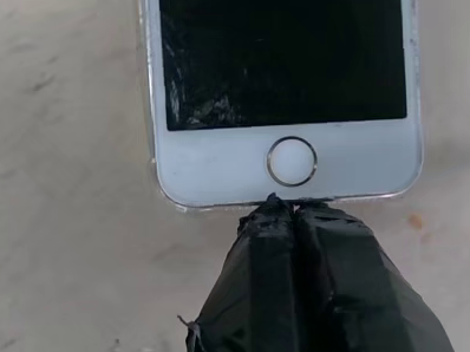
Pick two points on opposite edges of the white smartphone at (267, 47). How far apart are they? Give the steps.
Real size: about 5.8 cm
Edges: (148, 52), (416, 42)
Size in pixels = sqrt((416 - 148)^2 + (52 - 42)^2) = 268 px
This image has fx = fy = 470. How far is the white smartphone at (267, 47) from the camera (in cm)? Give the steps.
Distance from the camera = focal length * real size / size in pixels = 470 * 5.8 / 268 = 10.2 cm
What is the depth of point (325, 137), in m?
0.099
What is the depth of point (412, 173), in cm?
10.5
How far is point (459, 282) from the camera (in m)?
0.116
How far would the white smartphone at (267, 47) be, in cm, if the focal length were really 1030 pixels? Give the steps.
Distance from the camera = focal length * real size / size in pixels = 1030 * 5.8 / 268 = 22.3 cm
